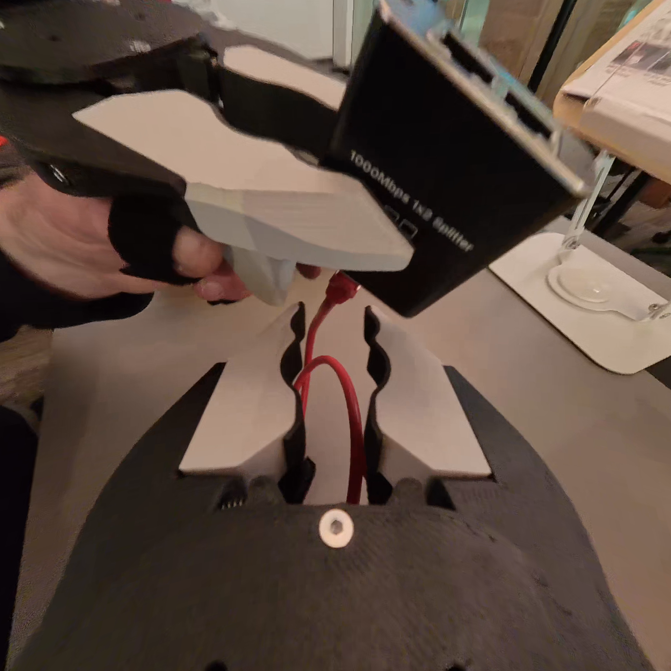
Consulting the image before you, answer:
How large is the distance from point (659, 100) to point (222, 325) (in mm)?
477

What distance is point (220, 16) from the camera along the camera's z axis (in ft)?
5.759

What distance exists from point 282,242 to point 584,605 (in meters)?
0.089

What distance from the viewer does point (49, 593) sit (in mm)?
191

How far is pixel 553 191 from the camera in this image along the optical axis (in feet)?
0.176

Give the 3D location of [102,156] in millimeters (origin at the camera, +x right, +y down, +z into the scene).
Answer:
(-55, -42, 66)

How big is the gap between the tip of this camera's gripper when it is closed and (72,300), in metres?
0.160

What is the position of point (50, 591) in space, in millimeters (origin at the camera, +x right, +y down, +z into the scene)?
(-194, 174, 192)

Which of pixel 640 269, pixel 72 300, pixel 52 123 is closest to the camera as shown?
pixel 52 123

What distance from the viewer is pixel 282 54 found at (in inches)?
4.07

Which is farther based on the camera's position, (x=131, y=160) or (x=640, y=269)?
(x=640, y=269)

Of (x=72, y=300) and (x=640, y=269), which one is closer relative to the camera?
(x=72, y=300)

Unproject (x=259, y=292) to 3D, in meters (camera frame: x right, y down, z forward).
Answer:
(-0.030, -0.017, 0.110)

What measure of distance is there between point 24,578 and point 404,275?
0.321 m

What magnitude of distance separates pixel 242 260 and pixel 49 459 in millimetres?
290

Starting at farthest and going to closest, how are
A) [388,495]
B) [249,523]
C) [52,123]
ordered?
1. [388,495]
2. [52,123]
3. [249,523]

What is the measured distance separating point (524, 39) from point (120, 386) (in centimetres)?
356.8

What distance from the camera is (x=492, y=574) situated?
44 millimetres

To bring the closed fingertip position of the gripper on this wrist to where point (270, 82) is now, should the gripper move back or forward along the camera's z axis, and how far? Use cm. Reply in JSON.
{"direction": "back", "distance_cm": 6.3}

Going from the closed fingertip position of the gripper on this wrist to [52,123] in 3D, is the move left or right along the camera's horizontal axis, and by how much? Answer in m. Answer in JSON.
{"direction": "left", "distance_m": 0.072}

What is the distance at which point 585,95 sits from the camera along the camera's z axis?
0.967 ft

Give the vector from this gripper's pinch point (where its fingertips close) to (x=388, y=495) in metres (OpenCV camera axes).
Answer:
(0.043, 0.144, 0.075)

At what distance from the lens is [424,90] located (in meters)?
0.053

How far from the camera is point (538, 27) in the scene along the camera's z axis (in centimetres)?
215.4

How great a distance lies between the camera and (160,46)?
0.292ft

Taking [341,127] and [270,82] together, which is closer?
[341,127]

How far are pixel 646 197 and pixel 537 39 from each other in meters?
1.518
